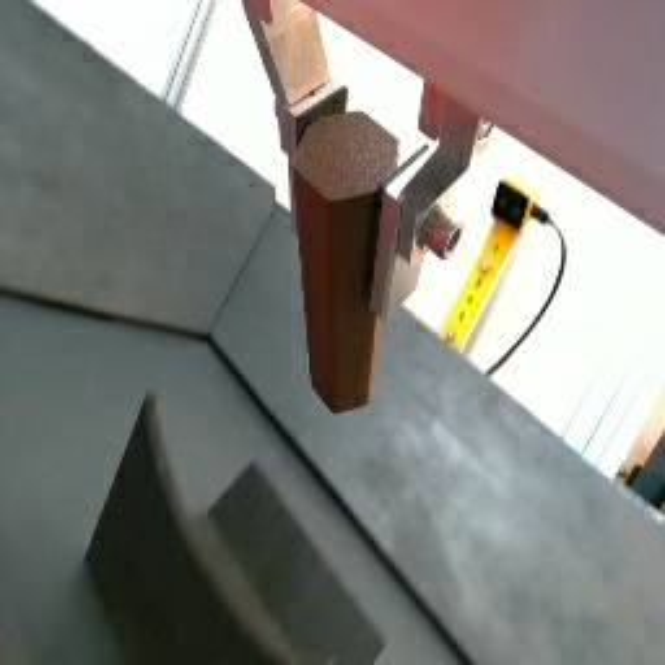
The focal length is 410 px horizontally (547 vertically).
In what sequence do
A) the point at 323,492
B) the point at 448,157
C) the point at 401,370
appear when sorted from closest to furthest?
the point at 448,157, the point at 323,492, the point at 401,370

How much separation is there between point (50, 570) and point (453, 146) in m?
0.215

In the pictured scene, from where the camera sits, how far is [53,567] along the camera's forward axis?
188 millimetres

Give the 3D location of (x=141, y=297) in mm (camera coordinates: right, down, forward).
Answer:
(-189, -29, 418)

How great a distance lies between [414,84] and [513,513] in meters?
0.523

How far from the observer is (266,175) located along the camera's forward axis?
78.1cm

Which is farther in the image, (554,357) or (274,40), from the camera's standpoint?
(554,357)

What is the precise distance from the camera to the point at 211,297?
0.501m

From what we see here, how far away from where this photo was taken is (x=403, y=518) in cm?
36.8

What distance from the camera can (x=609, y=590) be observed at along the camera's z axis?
33.4 centimetres

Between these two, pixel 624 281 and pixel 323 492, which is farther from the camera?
pixel 624 281

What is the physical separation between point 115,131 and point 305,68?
1.209 feet

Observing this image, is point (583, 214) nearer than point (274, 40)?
No

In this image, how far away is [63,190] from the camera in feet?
1.189

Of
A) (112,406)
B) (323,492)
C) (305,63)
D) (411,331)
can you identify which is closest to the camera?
(305,63)

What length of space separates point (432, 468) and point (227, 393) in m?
0.216

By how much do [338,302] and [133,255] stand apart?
1.150 ft

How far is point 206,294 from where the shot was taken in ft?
1.621

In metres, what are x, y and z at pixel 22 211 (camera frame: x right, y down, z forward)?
(-0.250, -0.077, 0.332)

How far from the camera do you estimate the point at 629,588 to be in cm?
33.6

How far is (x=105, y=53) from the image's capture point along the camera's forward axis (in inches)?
33.69

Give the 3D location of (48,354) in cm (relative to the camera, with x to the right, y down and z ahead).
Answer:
(-20.7, 1.1, 30.1)

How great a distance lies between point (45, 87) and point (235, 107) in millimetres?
525
